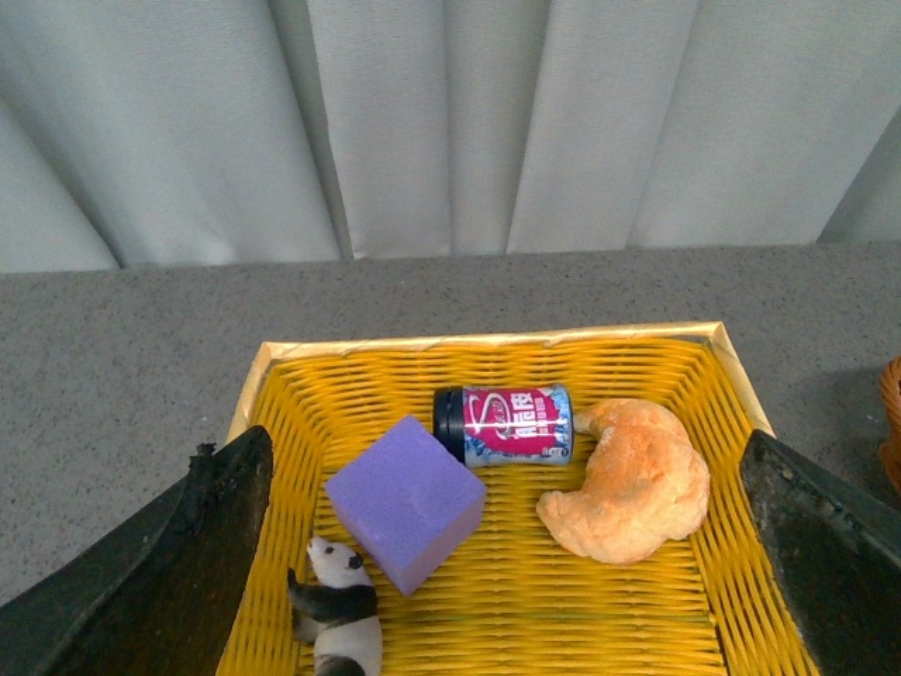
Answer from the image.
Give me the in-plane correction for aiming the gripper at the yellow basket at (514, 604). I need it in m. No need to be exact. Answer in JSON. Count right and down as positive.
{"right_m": 0.02, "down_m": 0.20}

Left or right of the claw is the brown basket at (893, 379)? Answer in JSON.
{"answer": "right"}

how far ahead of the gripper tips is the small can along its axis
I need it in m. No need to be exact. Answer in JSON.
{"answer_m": 0.17}

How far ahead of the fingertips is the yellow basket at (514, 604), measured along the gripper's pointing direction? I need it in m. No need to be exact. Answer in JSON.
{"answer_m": 0.11}

